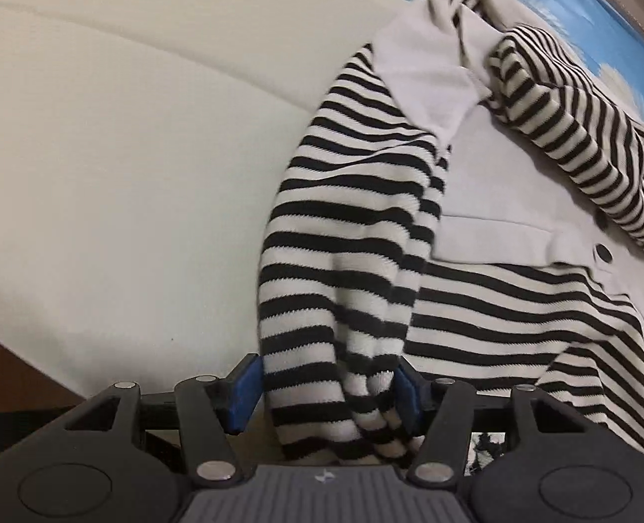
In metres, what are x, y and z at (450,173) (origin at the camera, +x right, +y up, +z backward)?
(0.085, 0.060, -0.234)

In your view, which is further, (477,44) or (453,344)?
(477,44)

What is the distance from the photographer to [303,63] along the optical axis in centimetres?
23.1

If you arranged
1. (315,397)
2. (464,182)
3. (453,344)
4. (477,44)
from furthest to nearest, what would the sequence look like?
(477,44), (464,182), (453,344), (315,397)

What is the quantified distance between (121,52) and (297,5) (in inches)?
5.58

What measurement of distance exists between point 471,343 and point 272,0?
29.0cm

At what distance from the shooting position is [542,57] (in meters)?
0.241

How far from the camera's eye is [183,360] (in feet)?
0.533

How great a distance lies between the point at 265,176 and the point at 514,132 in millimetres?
210

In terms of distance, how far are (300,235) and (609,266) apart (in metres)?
0.273

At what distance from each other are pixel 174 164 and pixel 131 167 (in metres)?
0.025

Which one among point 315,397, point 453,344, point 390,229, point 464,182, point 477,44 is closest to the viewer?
point 315,397

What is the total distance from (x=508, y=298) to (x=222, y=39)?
0.853ft

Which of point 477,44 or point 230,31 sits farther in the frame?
point 477,44

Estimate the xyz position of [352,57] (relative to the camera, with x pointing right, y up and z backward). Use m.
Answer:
(0.022, 0.149, -0.240)

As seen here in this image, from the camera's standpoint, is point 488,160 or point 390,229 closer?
point 390,229

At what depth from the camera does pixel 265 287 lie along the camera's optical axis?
0.164 metres

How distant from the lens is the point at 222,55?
216mm

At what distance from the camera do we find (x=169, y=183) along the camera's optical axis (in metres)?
0.184

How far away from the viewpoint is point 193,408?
8.2cm

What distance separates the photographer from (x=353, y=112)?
8.48 inches

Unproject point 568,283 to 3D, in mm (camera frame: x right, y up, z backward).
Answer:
(176, -14, -223)

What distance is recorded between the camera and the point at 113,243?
0.549 ft
